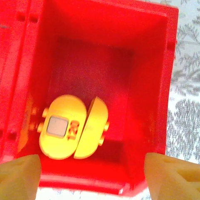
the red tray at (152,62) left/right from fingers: 56 mm to the right
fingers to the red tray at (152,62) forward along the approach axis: 80 mm
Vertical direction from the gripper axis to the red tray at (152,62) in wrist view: up
